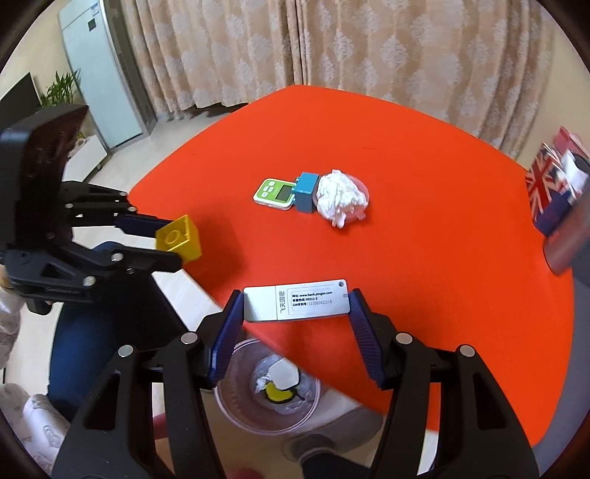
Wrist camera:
Seen from the camera, the spot at pixel column 281, row 115 lies at a depth of 0.401 metres.
The camera sees the spot at pixel column 361, row 263 at a depth of 0.209 metres.
The camera is separated from the white labelled stick at column 297, row 301 by 0.117 metres.
The camera is separated from the spot at pixel column 136, row 146 by 1.546 metres.
The camera is separated from the spot at pixel column 377, row 95 by 0.963 metres.
The distance between the lens and the spot at pixel column 107, row 170 is 1.420 metres.
In this image, the depth of the spot at pixel column 297, row 244 is roughly 0.227 metres.
The depth of the spot at pixel column 395, row 257 is 0.209 metres.
